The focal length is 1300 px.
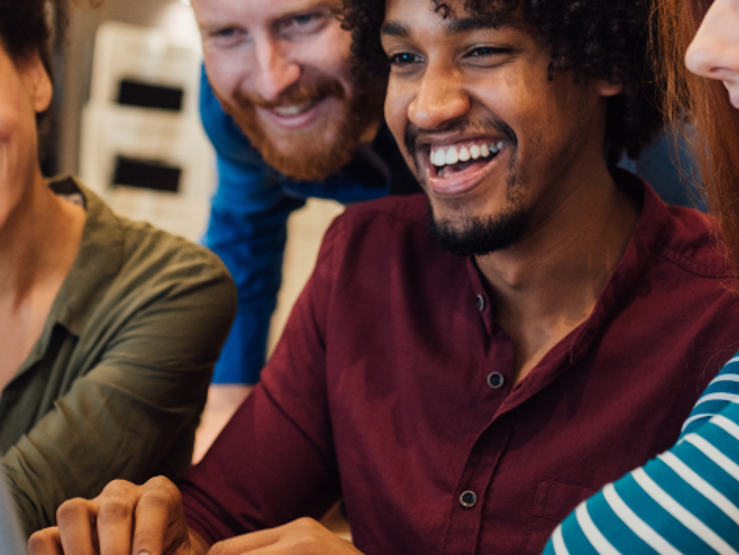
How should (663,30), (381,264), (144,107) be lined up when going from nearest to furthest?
1. (663,30)
2. (381,264)
3. (144,107)

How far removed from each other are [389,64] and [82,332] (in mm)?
512

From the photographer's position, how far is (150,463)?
1563 millimetres

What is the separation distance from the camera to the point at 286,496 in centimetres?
146

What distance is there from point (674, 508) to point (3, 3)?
124 cm

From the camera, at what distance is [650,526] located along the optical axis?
0.90 metres

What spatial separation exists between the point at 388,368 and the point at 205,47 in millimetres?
824

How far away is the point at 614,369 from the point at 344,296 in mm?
352

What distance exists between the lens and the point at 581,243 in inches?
56.4

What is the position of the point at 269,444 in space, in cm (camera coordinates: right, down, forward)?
(-11, 19, 147)

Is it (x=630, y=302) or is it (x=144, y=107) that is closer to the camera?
(x=630, y=302)

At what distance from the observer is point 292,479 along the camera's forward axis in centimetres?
147

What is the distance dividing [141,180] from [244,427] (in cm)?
239

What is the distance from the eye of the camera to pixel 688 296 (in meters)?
1.34

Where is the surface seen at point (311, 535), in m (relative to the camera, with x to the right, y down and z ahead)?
(-0.05, 0.21, 1.06)

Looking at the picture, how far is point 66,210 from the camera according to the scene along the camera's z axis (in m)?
1.82

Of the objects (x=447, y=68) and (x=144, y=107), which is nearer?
(x=447, y=68)

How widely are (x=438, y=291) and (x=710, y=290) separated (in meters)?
0.31

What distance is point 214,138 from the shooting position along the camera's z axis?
2.44m

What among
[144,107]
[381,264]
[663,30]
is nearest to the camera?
[663,30]

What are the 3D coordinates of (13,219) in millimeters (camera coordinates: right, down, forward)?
(-472, -77, 1733)

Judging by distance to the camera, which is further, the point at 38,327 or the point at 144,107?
the point at 144,107

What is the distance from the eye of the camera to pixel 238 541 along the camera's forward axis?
1080 millimetres
